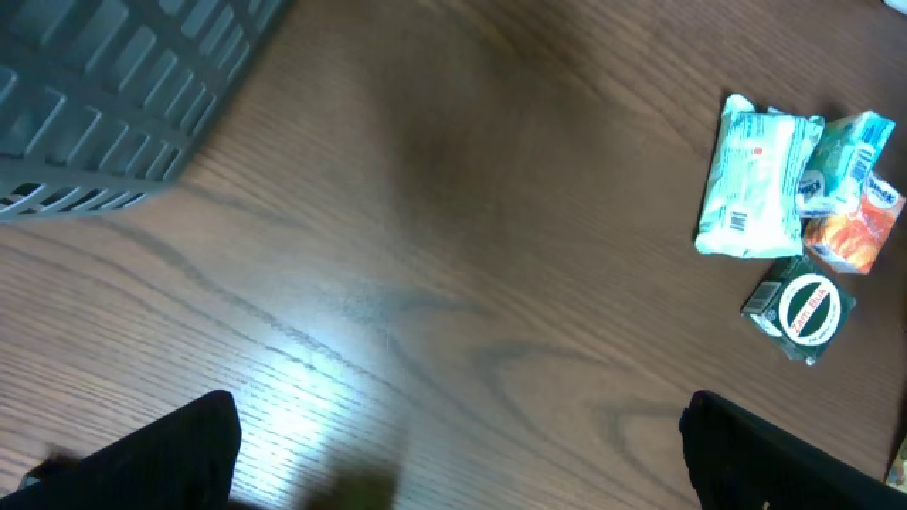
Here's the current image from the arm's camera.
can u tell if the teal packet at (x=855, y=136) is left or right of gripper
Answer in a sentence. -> Relative to the end effector, the teal packet at (x=855, y=136) falls on the right.
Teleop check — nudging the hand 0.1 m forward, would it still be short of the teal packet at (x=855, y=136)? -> yes
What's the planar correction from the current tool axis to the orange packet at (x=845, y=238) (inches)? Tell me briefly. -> Shift 11.9 in to the right and 2.8 in down.
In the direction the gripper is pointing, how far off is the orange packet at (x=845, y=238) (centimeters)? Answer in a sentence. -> Along the tool axis, the orange packet at (x=845, y=238) sits beyond the tool tip by 25.4 cm.
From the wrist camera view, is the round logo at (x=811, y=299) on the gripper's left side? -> no
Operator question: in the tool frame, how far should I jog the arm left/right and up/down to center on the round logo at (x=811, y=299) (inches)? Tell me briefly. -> Shift 10.9 in to the right and 4.5 in down.
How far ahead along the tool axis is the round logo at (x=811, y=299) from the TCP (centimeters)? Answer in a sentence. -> In the pointing direction, the distance still to close between the jaws and the round logo at (x=811, y=299) is 23.5 cm.
